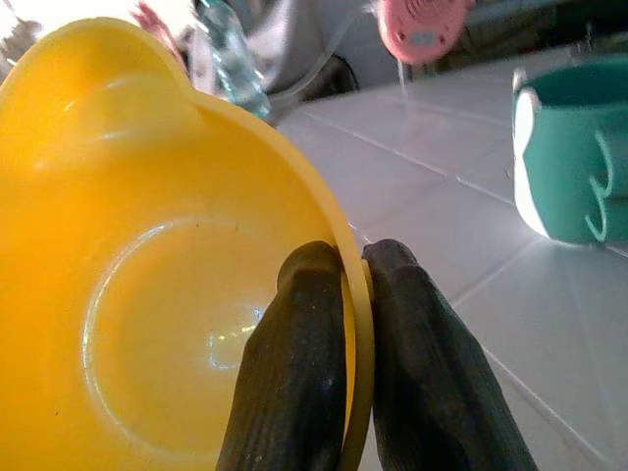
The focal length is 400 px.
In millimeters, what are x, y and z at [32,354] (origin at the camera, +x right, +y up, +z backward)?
(-91, -40, -128)

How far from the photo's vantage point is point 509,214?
0.957 feet

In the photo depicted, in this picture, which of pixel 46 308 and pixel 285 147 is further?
pixel 46 308

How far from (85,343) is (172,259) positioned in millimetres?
41

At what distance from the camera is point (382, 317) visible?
69 millimetres

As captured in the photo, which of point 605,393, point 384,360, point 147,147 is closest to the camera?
point 384,360

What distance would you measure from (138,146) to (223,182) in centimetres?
2.9

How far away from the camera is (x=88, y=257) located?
0.13 metres

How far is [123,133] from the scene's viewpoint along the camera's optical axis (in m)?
0.12

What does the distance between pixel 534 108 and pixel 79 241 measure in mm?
215

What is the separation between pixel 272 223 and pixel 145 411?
0.07 meters

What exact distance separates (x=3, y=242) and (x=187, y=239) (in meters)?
0.05

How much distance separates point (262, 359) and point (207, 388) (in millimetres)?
75

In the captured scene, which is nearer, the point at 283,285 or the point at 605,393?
the point at 283,285

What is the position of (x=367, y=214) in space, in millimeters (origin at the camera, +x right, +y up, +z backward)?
(48, 14, -355)

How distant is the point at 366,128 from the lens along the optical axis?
54.6 centimetres

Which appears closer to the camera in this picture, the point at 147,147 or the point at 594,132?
the point at 147,147

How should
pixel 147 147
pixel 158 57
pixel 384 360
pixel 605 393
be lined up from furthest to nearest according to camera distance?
1. pixel 605 393
2. pixel 147 147
3. pixel 158 57
4. pixel 384 360

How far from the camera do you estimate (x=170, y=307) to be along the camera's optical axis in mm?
133

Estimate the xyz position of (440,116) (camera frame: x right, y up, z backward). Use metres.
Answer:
(0.158, 0.143, -0.495)

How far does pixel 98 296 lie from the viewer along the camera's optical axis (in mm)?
137

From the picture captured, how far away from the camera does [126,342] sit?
135 millimetres

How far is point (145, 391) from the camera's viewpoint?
0.13m
